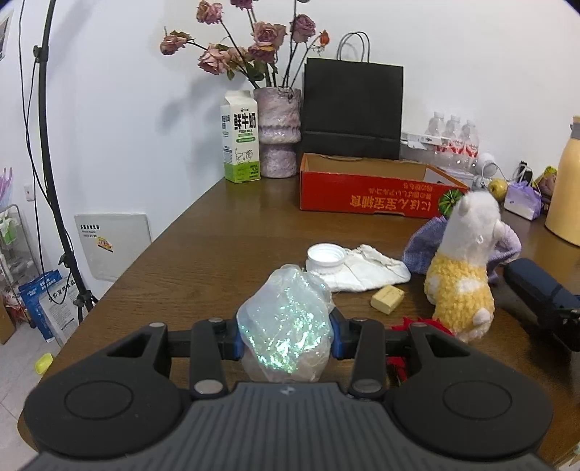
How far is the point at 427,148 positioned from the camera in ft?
2.036

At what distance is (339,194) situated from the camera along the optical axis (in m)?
0.454

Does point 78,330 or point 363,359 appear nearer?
point 363,359

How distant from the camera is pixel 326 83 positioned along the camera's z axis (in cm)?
58.9

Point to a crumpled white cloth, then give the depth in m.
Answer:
[366,270], 0.284 m

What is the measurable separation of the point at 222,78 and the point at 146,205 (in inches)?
20.22

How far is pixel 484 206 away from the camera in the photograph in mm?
182

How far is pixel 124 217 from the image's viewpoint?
0.896m

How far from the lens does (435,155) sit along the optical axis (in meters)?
0.686

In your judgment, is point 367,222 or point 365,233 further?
point 367,222

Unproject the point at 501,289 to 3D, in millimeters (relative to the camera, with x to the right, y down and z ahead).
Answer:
(264, 60, 256)

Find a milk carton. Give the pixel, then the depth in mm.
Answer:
(240, 137), 610 mm

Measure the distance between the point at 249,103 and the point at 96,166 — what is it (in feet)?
2.253

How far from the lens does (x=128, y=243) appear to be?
94.3cm

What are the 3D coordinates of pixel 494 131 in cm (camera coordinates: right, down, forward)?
(70.0, -37.3, 66.4)

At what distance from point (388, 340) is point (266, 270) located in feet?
0.717

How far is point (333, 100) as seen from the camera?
60.4 centimetres

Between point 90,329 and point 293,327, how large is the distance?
0.219 meters

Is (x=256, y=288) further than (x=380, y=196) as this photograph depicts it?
No

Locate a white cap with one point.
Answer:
(325, 255)

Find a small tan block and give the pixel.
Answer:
(387, 299)

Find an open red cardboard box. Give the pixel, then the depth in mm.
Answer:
(377, 195), 448 mm

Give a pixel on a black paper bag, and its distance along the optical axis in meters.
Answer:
(353,110), 0.608 meters
